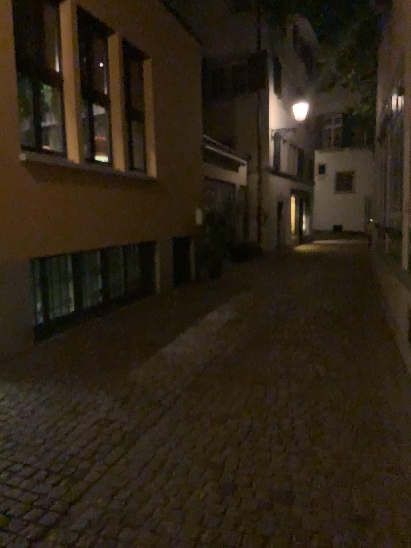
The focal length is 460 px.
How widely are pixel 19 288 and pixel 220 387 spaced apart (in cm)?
244

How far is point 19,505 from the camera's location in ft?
8.01

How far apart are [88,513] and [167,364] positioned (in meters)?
2.24

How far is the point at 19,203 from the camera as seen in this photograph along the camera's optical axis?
193 inches

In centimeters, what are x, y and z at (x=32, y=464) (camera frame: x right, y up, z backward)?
(-105, -120, -282)

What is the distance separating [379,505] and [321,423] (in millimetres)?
891

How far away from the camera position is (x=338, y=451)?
2836 millimetres

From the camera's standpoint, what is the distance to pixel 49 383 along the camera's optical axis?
13.3 ft

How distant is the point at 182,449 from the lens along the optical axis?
2949mm

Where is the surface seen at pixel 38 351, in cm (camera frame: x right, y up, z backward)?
(-176, -88, -488)

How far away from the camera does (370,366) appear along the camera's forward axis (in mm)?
4305

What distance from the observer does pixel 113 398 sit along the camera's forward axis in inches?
148

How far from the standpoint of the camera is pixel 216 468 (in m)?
2.72

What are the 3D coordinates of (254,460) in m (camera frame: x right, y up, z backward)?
(0.30, -1.16, -2.79)

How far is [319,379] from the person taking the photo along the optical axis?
4.04 m

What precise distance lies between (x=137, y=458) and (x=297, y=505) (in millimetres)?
1034
